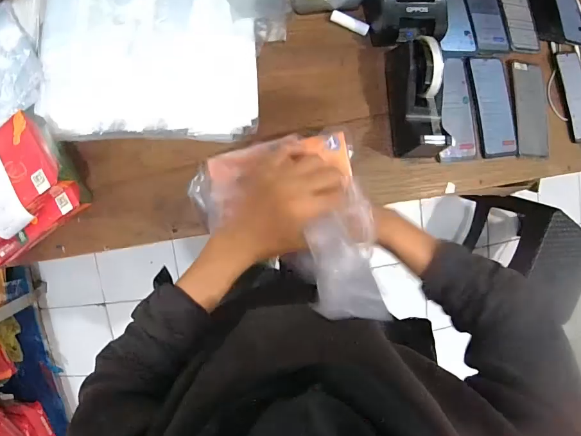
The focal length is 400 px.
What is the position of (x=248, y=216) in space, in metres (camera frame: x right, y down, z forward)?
(-0.040, -0.002, 0.374)

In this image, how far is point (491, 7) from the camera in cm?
55.7

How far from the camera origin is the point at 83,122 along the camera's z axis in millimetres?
505

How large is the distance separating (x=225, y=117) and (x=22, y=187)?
0.935 feet

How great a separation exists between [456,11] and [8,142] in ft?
2.268

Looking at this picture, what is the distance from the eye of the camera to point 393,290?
62.3 cm

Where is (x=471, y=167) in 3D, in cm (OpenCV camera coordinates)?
(29.3, -8.1, 58.8)

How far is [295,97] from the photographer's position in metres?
0.552

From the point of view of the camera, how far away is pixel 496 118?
57.7 cm

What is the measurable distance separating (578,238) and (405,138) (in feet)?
2.758

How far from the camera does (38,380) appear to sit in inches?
47.67

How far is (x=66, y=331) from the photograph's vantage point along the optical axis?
1.351m

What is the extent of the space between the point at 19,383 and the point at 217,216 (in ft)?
4.414

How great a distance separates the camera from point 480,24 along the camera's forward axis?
1.830ft

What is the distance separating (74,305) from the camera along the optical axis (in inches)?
55.81

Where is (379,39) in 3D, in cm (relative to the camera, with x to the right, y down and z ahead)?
(13.4, -25.8, 52.6)
